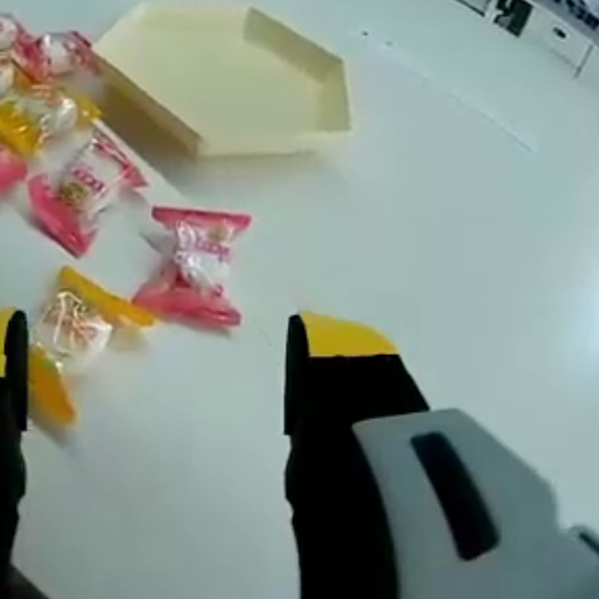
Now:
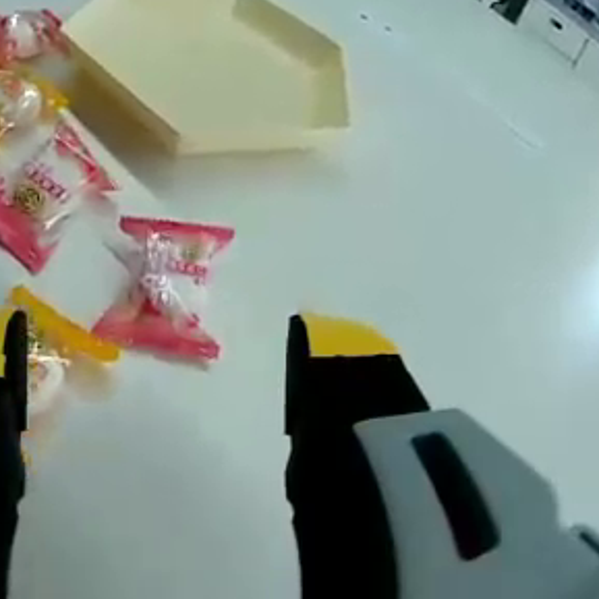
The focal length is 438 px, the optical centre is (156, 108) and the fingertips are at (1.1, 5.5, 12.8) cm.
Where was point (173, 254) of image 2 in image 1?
[200, 236]
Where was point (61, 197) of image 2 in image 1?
[101, 191]
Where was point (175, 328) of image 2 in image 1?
[202, 298]
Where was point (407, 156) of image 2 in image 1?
[406, 158]
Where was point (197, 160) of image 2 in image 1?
[216, 161]
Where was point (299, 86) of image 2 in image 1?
[305, 96]
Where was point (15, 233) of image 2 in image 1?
[60, 223]
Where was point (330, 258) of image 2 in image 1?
[336, 245]
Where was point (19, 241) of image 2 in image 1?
[64, 229]
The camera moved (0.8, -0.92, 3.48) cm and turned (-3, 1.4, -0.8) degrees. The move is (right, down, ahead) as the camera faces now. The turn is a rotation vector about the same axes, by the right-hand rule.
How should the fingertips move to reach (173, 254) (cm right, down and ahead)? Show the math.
Same point in image 1: (200, 236)
Lens distortion: small
Corrected for the turn = (200, 236) rotated by (3, -1.4, 0.8) degrees = (187, 212)
Shift in y = 212 - 254 = -42 px
Pixels from centre = 212 - 108 = 104 px
Depth = (focal length * move down - pixels from centre * move ahead) / shift = (438 * (-0.92) - 104 * 3.48) / (-42) = (-402.96 - 361.92) / (-42) = -764.88 / (-42) = 18.2 cm
Right of the camera ~ 0.8 cm
Down from the camera ~ 6.3 cm
From the fingertips = (right, down, depth) - fingertips = (0.8, 6.3, 18.2) - (1.1, 5.5, 12.8) = (-0.3, 0.8, 5.4) cm
Between the fingers? no
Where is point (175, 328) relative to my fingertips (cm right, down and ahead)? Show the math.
Same point in image 1: (202, 298)
Lens distortion: too large to triangulate
Estimated depth ~ 15.7 cm
Right of the camera ~ 0.7 cm
Down from the camera ~ 8.7 cm
From the fingertips = (right, down, depth) - fingertips = (0.7, 8.7, 15.7) - (1.1, 5.5, 12.8) = (-0.4, 3.2, 2.9) cm
Between the fingers? no
